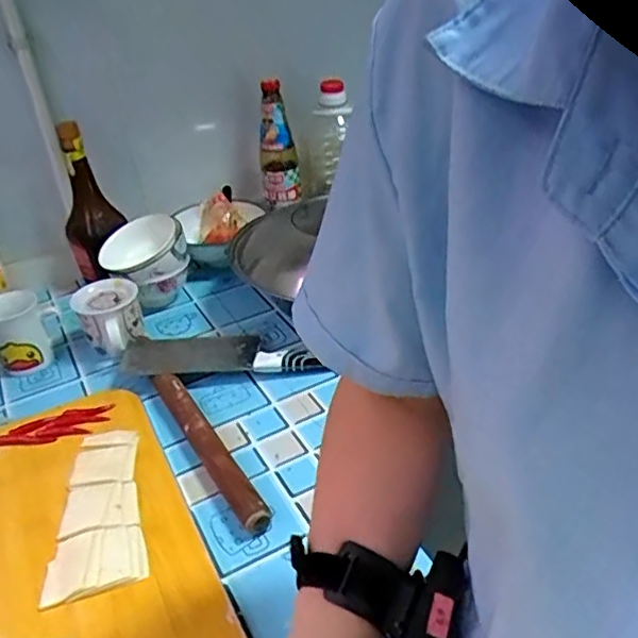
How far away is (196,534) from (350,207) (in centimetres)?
42.9

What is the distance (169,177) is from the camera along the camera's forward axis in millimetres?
1315

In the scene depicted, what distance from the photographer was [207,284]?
3.350 feet

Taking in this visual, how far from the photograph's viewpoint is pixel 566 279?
0.656ft

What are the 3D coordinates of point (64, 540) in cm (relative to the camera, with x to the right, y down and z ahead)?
(-24.6, 21.4, 60.7)

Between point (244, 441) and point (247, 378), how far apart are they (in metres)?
0.104

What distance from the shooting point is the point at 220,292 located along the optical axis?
1.008 metres

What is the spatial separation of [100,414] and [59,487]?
0.107 m

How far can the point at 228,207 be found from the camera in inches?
43.46

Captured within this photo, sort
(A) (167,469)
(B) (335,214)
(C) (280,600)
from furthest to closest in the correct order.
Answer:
(A) (167,469), (C) (280,600), (B) (335,214)

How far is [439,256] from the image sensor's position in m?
0.261

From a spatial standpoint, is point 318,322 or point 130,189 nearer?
point 318,322

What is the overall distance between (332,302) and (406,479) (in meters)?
0.133

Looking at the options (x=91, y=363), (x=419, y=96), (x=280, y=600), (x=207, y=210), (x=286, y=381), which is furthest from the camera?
(x=207, y=210)

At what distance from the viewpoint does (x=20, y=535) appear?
2.093ft

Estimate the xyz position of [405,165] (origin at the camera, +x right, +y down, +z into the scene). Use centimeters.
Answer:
(3.5, -6.2, 25.5)

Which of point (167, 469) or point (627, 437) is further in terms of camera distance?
point (167, 469)

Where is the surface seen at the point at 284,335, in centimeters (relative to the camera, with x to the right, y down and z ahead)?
(-4.8, 2.3, 88.1)

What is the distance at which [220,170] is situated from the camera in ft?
4.953

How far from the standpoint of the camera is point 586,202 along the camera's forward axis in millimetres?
181

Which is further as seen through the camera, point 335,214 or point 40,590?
point 40,590

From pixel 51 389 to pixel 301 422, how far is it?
1.172 ft

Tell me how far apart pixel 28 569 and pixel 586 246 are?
0.612 meters
